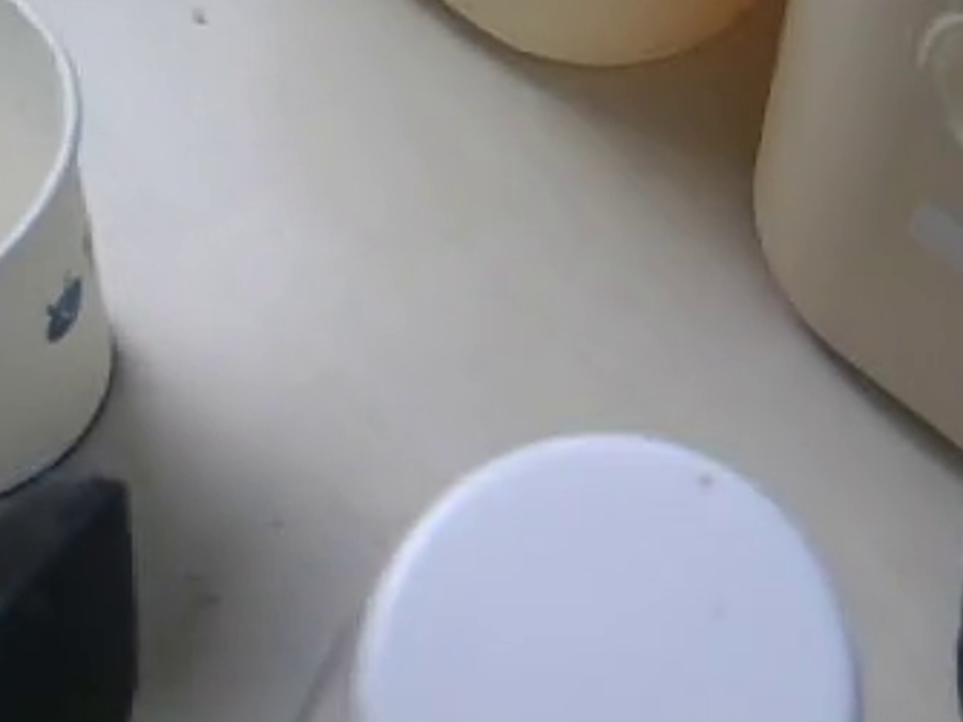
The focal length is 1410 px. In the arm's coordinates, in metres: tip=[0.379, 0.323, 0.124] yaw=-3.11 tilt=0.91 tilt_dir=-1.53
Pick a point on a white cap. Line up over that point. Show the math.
White cap: pixel (605, 694)
Going straight down, the gripper lands at: (559, 575)
Error right in the image ≈ 0.004 m
Error up in the image ≈ -0.012 m
Image right, in the arm's axes = (cos(yaw), sin(yaw)) = (cos(-3.11), sin(-3.11)) = (-1.000, -0.032)
Image up, in the arm's axes = (-sin(yaw), cos(yaw)) = (0.032, -1.000)
Move = error right × image right + error up × image up = 0.004 × (-1.000, -0.032) + (-0.012) × (0.032, -1.000) = (-0.004, 0.012) m
Target = tip + move = (0.379, 0.323) + (-0.004, 0.012) = (0.375, 0.335) m
Distance to move = √((-0.004)² + 0.012²) = 0.013 m
Lined up before the move (within 0.02 m)? 0.013 < 0.02, so yes
